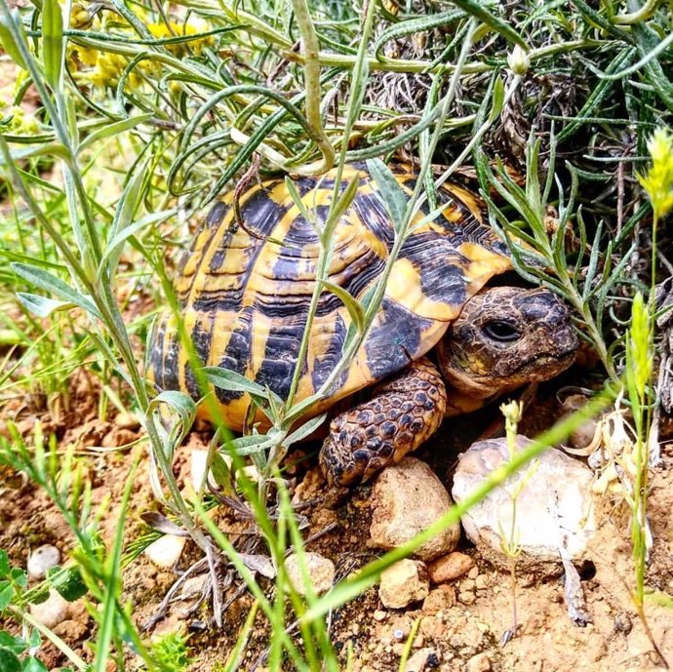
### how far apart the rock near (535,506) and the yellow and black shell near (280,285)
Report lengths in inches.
5.5

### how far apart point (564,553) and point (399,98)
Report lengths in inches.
8.1

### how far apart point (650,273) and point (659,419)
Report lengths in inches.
2.3

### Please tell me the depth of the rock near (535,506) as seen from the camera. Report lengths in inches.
13.0

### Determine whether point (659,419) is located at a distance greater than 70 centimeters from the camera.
no

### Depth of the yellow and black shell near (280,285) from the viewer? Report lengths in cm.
39.8

